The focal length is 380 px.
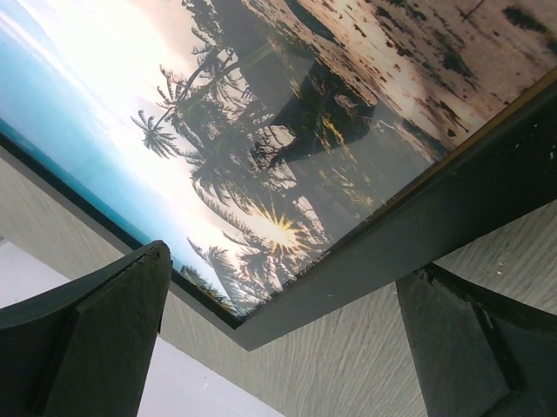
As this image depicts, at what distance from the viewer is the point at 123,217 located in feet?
0.771

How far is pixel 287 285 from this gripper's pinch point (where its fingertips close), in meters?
0.040

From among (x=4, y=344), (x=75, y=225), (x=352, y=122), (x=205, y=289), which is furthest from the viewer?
(x=75, y=225)

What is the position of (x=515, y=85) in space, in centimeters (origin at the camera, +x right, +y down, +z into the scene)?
(5.1, -2.7, 7.9)

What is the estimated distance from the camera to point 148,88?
14.3 cm

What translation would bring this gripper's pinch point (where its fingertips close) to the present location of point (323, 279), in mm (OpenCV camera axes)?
(18, 12, 14)

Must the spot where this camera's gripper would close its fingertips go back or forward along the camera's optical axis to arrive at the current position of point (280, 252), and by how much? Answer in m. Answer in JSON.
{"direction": "forward", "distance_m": 0.019}

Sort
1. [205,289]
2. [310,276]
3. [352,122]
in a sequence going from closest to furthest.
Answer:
[352,122] → [310,276] → [205,289]

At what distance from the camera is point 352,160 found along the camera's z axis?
0.377ft

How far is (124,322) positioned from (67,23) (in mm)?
114

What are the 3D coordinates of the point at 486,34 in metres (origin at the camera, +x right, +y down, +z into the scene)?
(0.043, -0.036, 0.076)

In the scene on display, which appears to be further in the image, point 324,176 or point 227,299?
point 227,299

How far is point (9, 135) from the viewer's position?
24.3cm

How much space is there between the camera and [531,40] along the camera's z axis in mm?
72

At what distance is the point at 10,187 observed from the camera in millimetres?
373

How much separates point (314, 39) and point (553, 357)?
3.36 inches

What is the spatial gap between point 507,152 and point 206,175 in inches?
4.39

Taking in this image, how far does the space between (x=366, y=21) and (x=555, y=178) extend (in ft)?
0.190

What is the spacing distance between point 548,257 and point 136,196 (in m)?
0.188

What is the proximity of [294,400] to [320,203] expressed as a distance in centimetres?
28.5

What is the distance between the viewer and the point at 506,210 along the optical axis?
0.097 m

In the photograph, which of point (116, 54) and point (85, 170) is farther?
point (85, 170)

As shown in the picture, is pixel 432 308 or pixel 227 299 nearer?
pixel 432 308

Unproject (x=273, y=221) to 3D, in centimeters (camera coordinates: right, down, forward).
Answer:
(-0.2, 0.5, 15.7)

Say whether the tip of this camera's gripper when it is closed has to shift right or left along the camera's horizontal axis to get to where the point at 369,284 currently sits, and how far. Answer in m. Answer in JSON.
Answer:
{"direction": "right", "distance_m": 0.034}

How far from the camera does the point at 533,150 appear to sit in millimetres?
83

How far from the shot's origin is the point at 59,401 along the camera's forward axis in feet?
0.253
